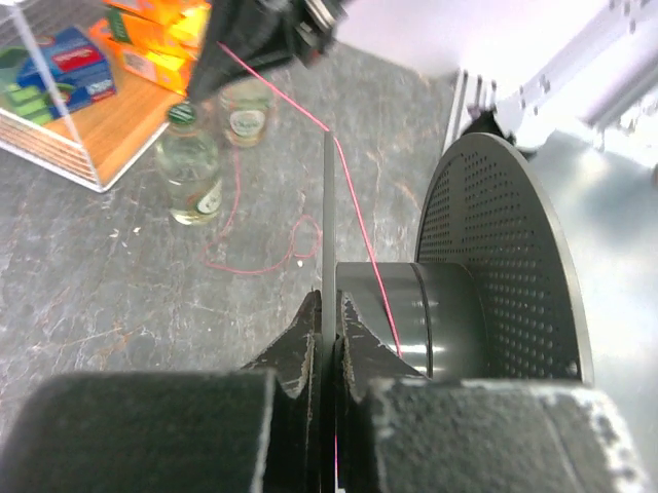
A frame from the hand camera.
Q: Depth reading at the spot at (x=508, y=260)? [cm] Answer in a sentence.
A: The depth is 14.1 cm.
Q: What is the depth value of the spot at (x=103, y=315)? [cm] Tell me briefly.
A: Estimated at 43.5 cm.
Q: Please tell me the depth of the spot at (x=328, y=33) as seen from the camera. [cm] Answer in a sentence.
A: That's 24.3 cm.
